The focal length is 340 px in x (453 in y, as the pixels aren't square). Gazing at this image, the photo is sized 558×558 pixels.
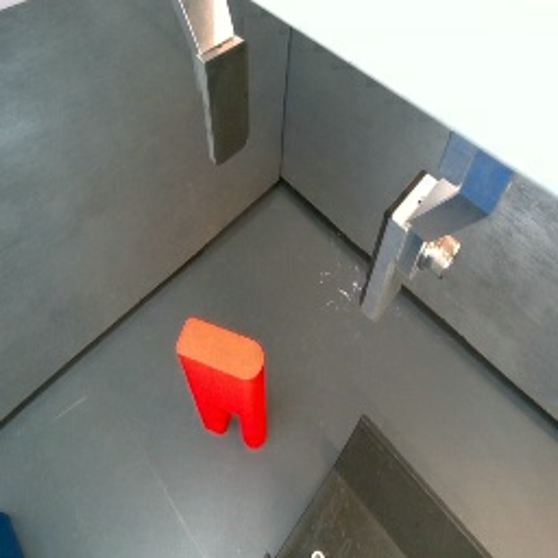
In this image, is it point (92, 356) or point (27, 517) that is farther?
point (92, 356)

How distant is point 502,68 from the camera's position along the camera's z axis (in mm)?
62

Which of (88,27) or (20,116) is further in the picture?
(88,27)

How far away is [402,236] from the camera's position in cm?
10.7

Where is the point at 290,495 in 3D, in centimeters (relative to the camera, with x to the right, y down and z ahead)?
(1.4, 12.3, 25.9)

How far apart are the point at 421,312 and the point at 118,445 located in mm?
288

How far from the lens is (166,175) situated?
0.338 m

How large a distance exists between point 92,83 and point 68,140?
0.146ft

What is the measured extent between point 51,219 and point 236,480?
22.6 centimetres

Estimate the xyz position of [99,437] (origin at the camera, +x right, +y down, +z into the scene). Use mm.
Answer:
(-143, 96, 280)

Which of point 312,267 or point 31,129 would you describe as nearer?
point 31,129

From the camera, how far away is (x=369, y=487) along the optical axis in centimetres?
24.7

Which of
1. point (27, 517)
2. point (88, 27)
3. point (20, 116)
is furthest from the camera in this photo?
point (88, 27)

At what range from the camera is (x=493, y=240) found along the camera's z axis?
11.65 inches

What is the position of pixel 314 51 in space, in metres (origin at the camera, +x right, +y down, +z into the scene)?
(0.048, -0.196, 0.385)

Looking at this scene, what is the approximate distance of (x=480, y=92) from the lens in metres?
0.066

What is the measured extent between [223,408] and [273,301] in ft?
0.389

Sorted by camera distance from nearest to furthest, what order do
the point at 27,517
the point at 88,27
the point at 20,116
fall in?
the point at 27,517 → the point at 20,116 → the point at 88,27

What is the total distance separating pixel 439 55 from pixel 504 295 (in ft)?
0.925

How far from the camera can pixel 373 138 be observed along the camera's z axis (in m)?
0.351

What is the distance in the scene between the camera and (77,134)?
0.298m

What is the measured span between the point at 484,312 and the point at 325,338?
0.141m

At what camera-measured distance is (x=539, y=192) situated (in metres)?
0.279
